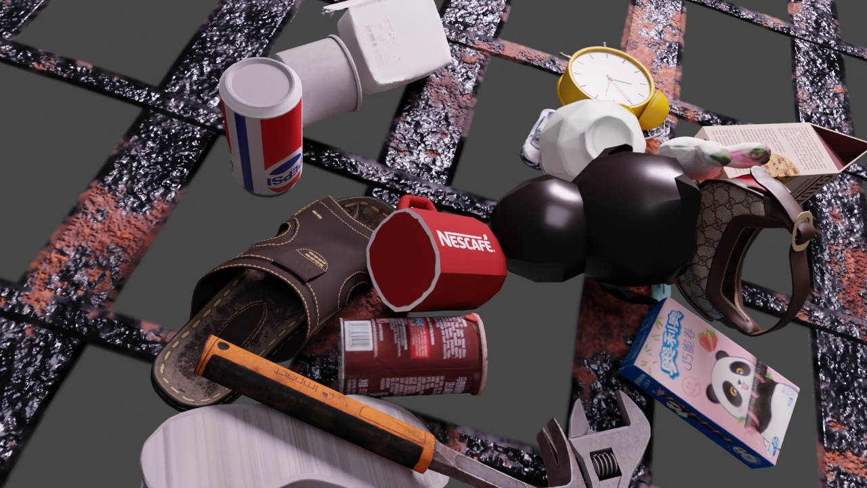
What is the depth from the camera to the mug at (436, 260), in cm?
56.4
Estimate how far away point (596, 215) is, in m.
0.517
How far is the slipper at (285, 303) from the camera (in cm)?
54.5
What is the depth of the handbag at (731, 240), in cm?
59.3
